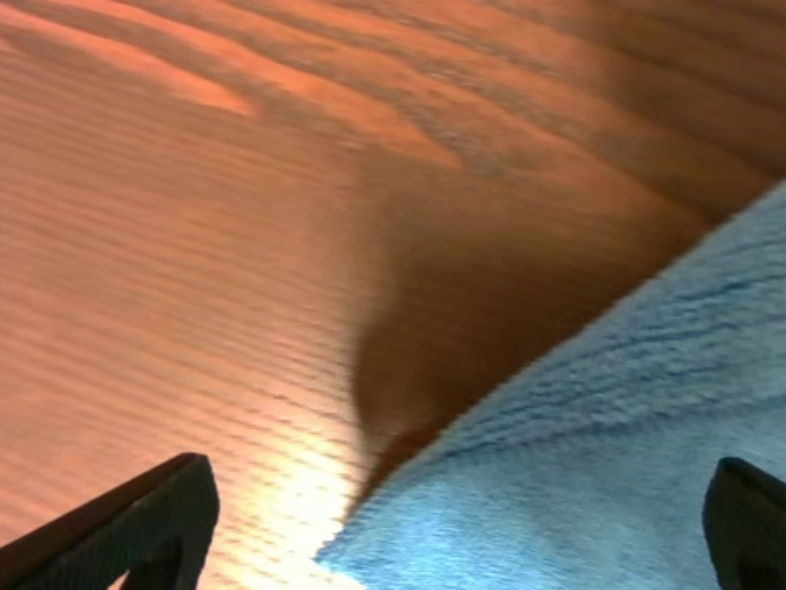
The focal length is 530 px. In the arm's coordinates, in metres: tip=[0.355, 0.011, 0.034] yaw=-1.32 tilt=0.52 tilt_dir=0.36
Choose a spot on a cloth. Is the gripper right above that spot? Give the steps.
Cloth: at (785, 358)
Going straight down, the gripper lands at: (462, 434)
Error right in the image ≈ 0.083 m
Error up in the image ≈ 0.021 m
Image right, in the arm's axes = (cos(yaw), sin(yaw)) = (cos(-1.32), sin(-1.32)) = (0.248, -0.969)
Image up, in the arm's axes = (-sin(yaw), cos(yaw)) = (0.969, 0.248)
Move = error right × image right + error up × image up = 0.083 × (0.248, -0.969) + 0.021 × (0.969, 0.248) = (0.041, -0.075) m
Goal = tip + move = (0.355, 0.011) + (0.041, -0.075) = (0.396, -0.064) m
Distance to move = √(0.041² + (-0.075)²) = 0.085 m
Lined up (within 0.02 m)? 0.085 ≥ 0.02, so no
